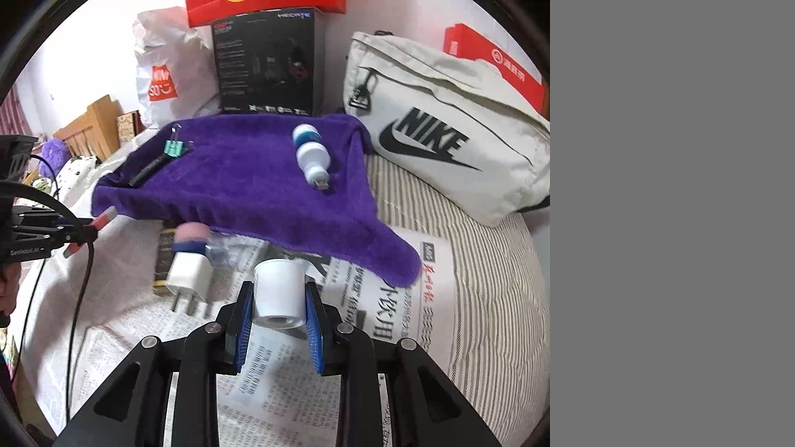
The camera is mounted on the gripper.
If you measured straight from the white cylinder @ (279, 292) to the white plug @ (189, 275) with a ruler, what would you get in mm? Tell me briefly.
Around 72 mm, point to point.
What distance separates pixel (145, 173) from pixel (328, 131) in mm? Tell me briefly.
approx 271 mm
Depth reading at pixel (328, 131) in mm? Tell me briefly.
That's 274 mm.
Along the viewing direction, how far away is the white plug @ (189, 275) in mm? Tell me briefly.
Looks like 136 mm.
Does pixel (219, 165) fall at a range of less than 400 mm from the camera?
yep
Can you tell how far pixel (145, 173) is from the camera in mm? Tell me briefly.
It's roughly 252 mm from the lens.
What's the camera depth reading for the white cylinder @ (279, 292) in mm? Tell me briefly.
About 102 mm from the camera.
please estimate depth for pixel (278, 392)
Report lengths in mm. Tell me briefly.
Roughly 104 mm.
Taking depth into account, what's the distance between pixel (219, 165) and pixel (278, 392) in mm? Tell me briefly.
Just about 254 mm.
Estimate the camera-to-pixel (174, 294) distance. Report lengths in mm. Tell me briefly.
Its depth is about 150 mm.
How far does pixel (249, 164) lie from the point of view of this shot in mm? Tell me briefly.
Its depth is about 256 mm.
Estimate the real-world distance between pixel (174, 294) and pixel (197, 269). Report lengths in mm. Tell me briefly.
The distance is about 37 mm.
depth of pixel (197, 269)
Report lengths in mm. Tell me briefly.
It's 140 mm away.
